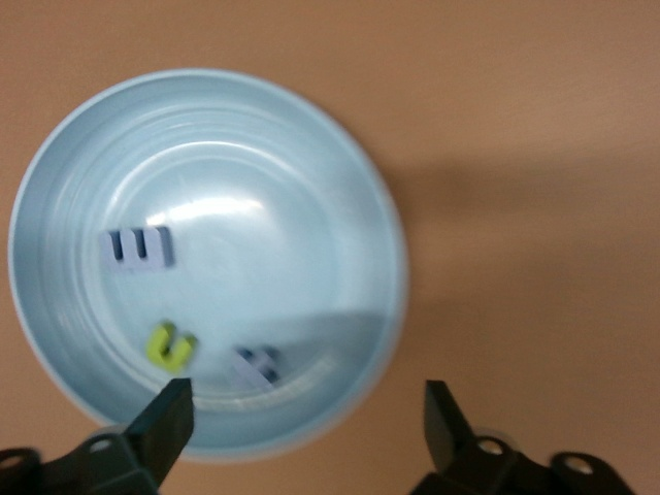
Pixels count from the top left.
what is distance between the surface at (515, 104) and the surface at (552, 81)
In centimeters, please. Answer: About 2.1 centimeters.
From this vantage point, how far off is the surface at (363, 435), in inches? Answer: About 9.4 inches.
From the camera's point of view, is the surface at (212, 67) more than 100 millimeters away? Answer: Yes.
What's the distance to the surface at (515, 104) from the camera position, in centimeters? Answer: About 20.6 centimeters.
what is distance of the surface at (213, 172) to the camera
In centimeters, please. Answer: About 21.2 centimeters.
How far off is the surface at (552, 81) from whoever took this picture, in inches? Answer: About 8.0 inches.
